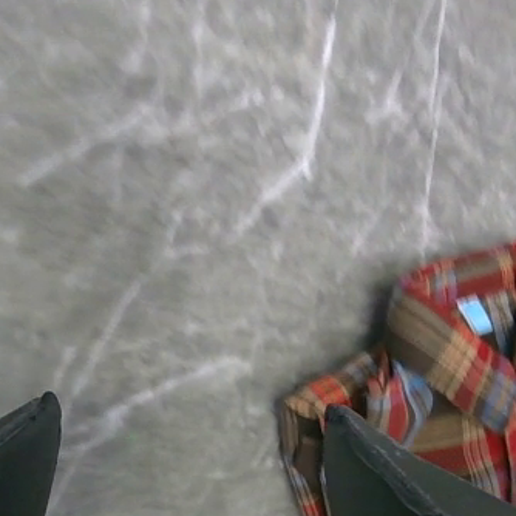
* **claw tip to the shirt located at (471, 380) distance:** 29.0 cm
